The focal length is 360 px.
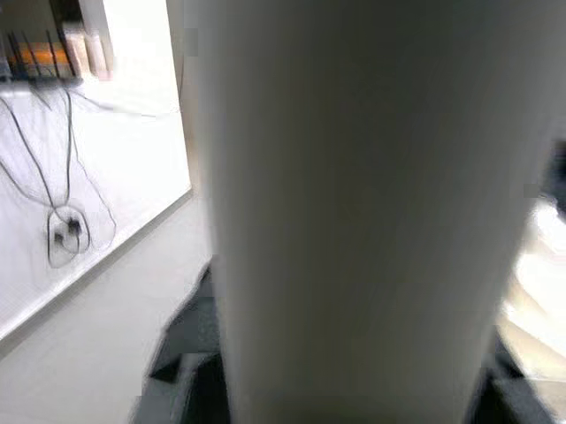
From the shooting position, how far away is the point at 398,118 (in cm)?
6.2

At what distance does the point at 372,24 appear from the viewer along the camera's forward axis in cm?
6.3

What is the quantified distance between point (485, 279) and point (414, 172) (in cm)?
3.3

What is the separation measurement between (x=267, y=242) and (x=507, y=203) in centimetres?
5.0

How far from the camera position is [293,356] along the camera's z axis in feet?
0.294

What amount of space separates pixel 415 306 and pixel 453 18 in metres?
0.058

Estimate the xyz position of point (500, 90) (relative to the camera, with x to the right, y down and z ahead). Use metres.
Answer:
(0.038, -0.020, 0.062)

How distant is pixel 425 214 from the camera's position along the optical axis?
0.234ft

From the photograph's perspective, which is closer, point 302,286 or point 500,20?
point 500,20

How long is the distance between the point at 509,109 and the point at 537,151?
0.011 meters

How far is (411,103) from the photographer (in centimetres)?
6.1

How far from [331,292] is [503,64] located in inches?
2.19

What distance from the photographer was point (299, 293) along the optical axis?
82mm

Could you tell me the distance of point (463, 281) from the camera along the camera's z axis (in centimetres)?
7.9

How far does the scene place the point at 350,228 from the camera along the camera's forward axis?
0.244 feet

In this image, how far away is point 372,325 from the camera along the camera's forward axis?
0.270 feet

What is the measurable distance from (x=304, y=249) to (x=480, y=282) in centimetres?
4.1

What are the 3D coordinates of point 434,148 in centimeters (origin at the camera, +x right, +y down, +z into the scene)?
(2.8, -1.1, 6.5)

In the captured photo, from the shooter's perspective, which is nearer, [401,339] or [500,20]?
[500,20]

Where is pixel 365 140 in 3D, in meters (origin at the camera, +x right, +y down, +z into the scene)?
(0.015, -0.012, 0.066)
